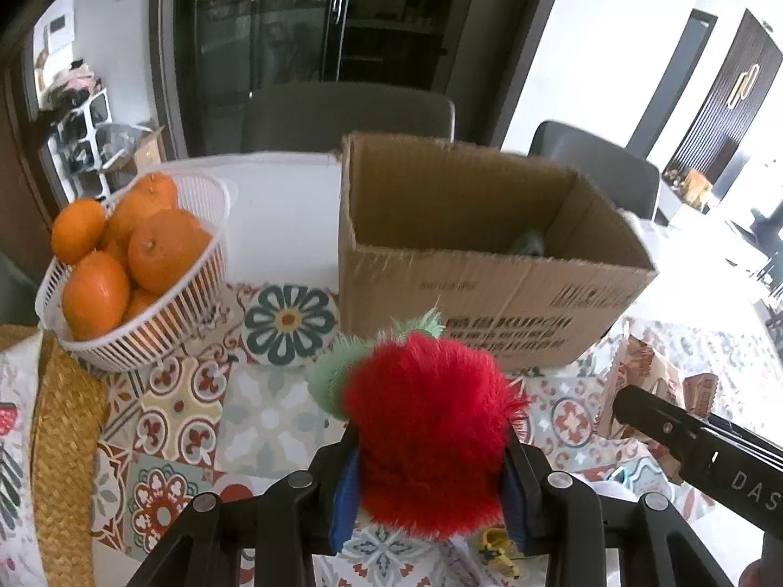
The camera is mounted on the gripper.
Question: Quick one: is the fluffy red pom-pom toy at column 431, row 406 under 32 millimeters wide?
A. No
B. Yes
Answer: A

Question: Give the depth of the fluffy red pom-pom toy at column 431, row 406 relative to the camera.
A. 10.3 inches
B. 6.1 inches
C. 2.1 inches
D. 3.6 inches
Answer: D

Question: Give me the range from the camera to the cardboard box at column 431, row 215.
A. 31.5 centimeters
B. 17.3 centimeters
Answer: A

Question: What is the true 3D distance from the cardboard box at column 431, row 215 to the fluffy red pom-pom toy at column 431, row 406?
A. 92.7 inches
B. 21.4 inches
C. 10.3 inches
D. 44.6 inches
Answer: C

